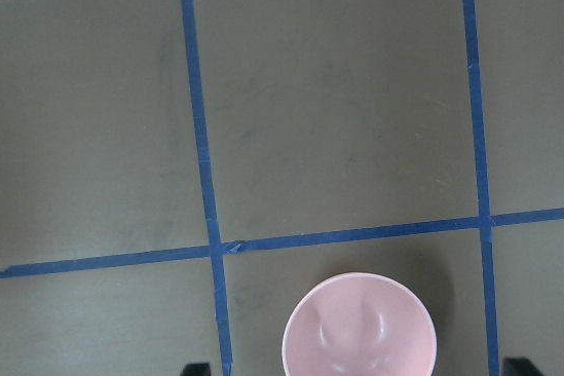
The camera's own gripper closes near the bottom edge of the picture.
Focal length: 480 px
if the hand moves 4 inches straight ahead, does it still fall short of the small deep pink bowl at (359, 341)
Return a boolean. True
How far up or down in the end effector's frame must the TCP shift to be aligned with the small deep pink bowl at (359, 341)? Down 3.7 inches.
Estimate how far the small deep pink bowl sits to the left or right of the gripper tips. Right 0.8 inches.
